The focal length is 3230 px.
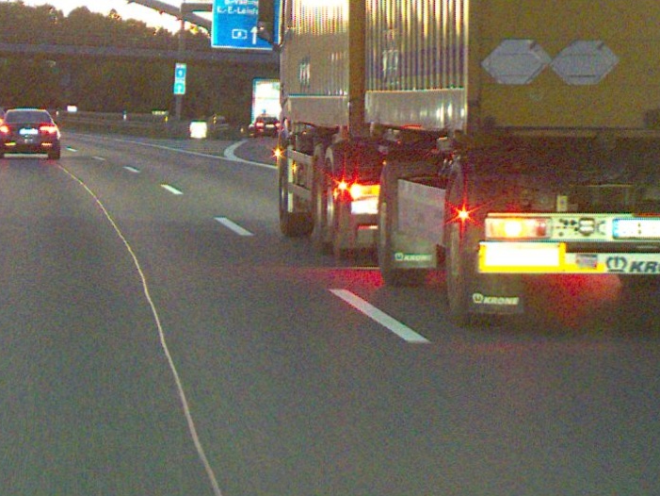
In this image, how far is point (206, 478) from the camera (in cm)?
1299

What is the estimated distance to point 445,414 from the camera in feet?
51.7

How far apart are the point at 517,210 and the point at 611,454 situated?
21.8 ft

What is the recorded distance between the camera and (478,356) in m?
19.1

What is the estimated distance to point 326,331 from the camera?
2119 centimetres

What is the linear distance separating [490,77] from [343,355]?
340cm

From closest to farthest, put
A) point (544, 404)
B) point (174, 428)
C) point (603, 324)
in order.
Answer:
point (174, 428), point (544, 404), point (603, 324)

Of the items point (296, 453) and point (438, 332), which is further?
point (438, 332)

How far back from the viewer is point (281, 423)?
15.3m

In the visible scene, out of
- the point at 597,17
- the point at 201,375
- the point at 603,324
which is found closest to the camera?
the point at 201,375

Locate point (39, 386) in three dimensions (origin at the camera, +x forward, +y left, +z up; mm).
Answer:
(17108, 1543, -729)

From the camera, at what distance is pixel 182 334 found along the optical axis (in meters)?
20.7

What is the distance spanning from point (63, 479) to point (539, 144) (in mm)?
8575

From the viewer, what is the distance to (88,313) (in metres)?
22.7

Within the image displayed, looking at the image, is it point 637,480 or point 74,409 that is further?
point 74,409

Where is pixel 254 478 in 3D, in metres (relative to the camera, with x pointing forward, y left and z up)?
(13.00, 0.30, -0.92)

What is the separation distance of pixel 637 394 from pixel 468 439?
2.62 meters

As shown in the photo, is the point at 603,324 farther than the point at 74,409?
Yes

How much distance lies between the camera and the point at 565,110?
20.1 metres

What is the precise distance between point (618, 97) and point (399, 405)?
14.9ft

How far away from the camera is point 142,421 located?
15.3 m

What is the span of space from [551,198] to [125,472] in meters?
7.70

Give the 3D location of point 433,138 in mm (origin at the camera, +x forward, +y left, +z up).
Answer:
(26564, -852, 892)
